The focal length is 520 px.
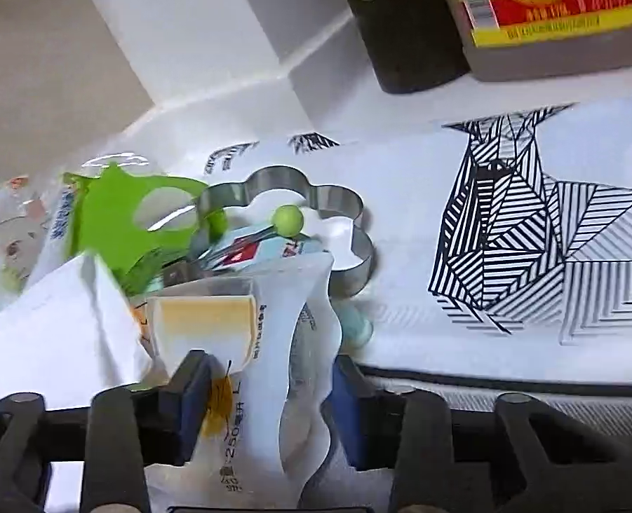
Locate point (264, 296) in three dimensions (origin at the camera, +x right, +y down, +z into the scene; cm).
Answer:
(-1.3, 1.0, 13.8)

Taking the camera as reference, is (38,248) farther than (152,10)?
No

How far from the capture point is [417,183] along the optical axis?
232mm

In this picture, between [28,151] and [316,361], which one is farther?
[28,151]

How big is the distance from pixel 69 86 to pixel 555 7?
0.35 metres

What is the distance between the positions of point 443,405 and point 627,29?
0.895 ft

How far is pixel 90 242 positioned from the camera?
231 millimetres

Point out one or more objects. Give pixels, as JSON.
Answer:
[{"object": "clear plastic pouch", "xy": [270, 333]}]

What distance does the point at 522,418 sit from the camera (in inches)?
3.31

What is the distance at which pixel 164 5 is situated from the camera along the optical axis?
35.3cm

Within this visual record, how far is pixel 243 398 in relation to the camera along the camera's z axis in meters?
0.12

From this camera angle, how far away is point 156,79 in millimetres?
411

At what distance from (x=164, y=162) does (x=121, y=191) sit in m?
0.17

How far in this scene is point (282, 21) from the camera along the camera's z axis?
35.0 cm

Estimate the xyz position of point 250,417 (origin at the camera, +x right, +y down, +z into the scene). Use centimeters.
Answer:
(-1.5, 3.7, 11.8)

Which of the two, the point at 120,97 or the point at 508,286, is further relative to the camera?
the point at 120,97

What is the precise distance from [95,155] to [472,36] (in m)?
0.29

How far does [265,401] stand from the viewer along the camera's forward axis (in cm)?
11.8
